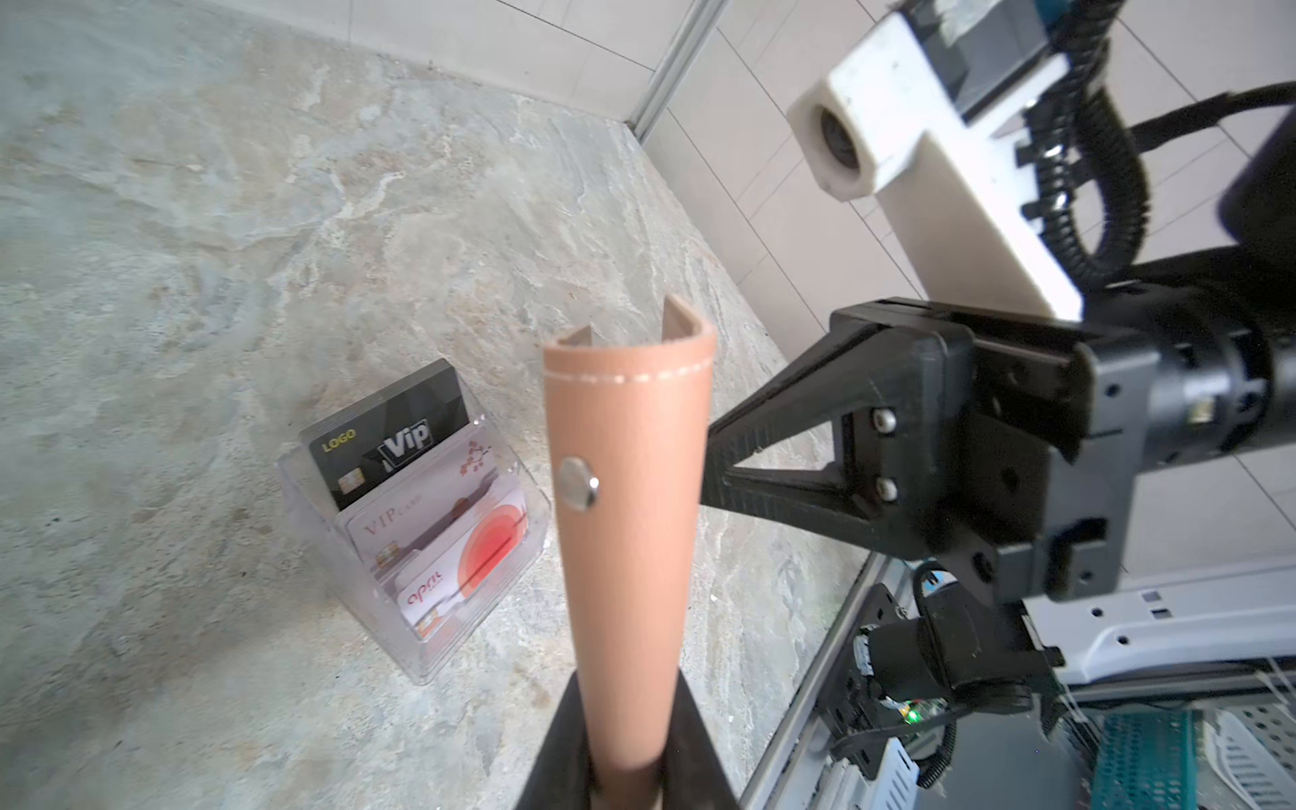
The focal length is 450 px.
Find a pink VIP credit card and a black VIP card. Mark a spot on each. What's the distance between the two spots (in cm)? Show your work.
Pink VIP credit card: at (425, 496), depth ≈ 23.9 cm
Black VIP card: at (393, 426), depth ≈ 23.1 cm
Gap across the image ≈ 3.7 cm
Depth gap = 23.9 - 23.1 = 0.8 cm
Straight-line distance = √(gap across the image² + depth gap²) = √(3.7² + 0.8²) = 3.8 cm
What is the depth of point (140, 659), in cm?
18.6
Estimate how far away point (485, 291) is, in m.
0.39
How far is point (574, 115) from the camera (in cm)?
63.7
